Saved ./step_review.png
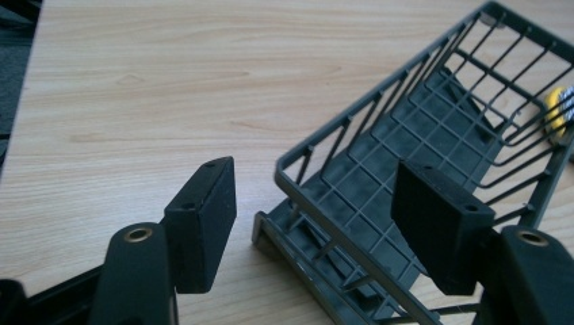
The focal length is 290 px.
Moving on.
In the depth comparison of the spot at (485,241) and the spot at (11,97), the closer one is the spot at (485,241).
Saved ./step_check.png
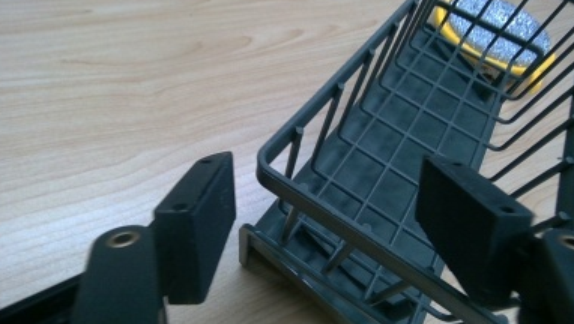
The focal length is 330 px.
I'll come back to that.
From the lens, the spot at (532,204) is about 0.23 metres away.
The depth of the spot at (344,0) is 0.34 metres.
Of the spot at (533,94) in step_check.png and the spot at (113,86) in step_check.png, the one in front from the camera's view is the spot at (113,86) in step_check.png.
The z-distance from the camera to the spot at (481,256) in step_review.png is 0.07 metres.
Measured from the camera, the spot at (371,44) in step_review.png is 0.34 metres away.
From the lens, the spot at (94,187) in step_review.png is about 0.20 metres away.
